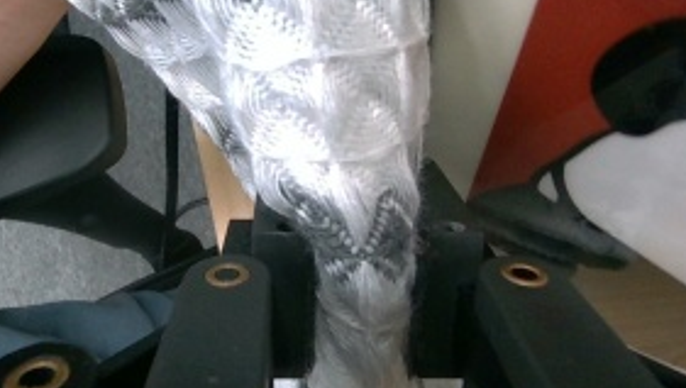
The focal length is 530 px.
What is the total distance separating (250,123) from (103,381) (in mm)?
36

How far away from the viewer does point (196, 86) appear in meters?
0.08

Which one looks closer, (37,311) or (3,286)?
(37,311)

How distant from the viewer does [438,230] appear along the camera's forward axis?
0.08 meters

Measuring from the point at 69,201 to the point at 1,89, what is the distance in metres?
0.14

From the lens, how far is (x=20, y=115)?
0.889 feet

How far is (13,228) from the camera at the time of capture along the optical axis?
1.22 m

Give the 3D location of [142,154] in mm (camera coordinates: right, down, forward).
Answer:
(-446, -87, 1148)

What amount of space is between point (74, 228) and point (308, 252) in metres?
0.39

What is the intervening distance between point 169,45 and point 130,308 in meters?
0.37

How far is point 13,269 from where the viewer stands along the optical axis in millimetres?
1198

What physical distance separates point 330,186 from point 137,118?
1203mm

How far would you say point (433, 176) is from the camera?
93mm

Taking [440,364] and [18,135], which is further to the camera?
[18,135]

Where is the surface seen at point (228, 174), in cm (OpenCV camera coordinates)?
(-8.0, -1.4, 36.4)

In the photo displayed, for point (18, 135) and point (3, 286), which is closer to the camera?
point (18, 135)

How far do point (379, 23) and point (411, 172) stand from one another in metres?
0.02

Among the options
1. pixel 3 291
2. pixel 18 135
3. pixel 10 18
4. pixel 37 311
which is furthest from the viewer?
pixel 3 291

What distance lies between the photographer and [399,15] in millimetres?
64

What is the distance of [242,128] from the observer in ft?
0.23

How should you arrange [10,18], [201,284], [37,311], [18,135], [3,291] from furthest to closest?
[3,291] > [37,311] > [18,135] > [10,18] > [201,284]

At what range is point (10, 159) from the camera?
0.876ft

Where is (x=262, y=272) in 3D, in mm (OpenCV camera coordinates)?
(-11, 11, 72)
